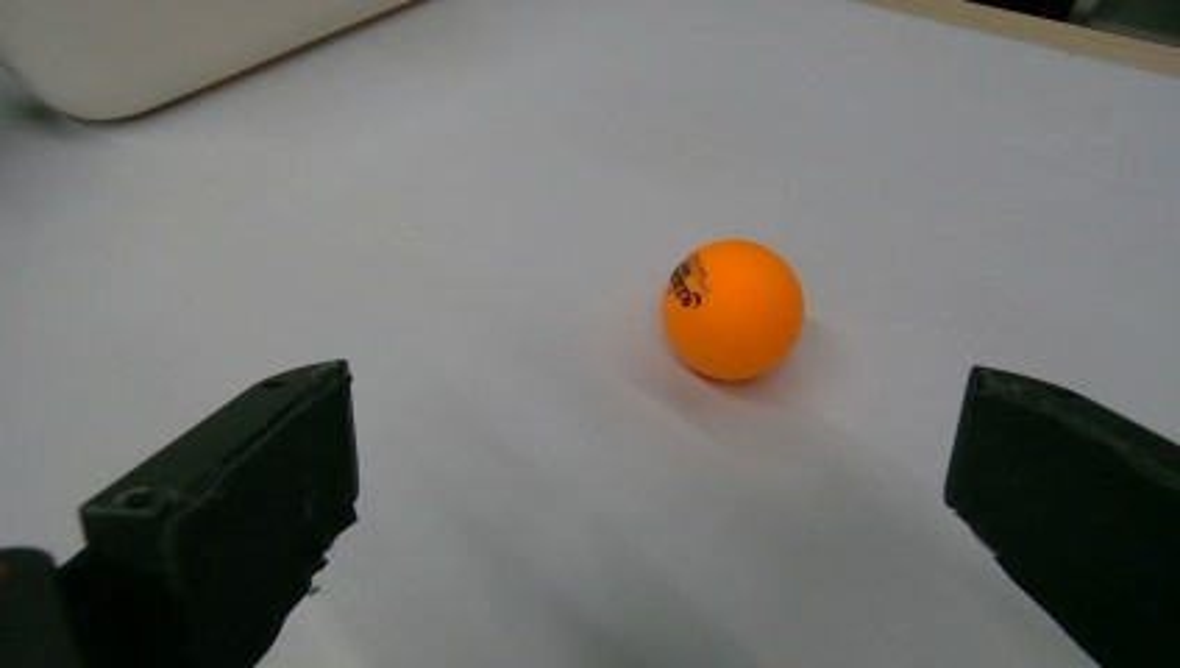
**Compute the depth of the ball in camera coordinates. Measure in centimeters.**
15.7 cm

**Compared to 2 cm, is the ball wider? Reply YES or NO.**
YES

